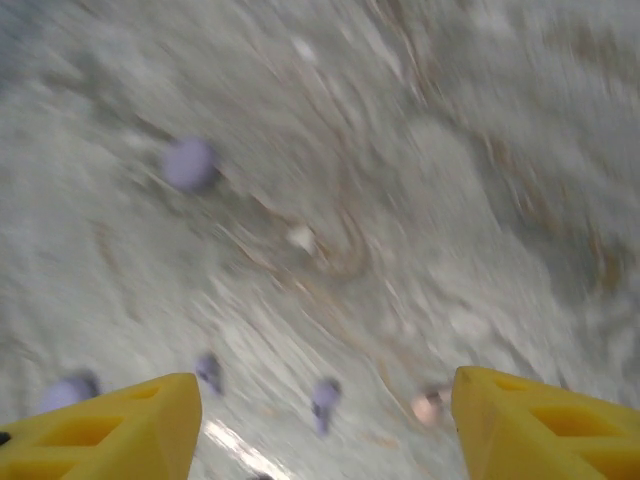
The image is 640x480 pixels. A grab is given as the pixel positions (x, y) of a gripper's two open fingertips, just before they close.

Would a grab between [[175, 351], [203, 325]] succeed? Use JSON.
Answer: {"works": false, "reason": "misses"}

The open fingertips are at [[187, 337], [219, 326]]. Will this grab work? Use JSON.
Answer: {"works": false, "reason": "misses"}

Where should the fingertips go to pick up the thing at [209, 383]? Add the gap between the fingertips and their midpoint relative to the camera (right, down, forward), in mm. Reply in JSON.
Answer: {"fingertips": [[192, 384], [222, 357]], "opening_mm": 32, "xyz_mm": [-87, 100, 296]}

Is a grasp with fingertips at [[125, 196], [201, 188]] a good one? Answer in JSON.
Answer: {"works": false, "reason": "slips"}

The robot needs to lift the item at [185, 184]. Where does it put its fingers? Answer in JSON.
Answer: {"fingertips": [[171, 200], [216, 136]]}

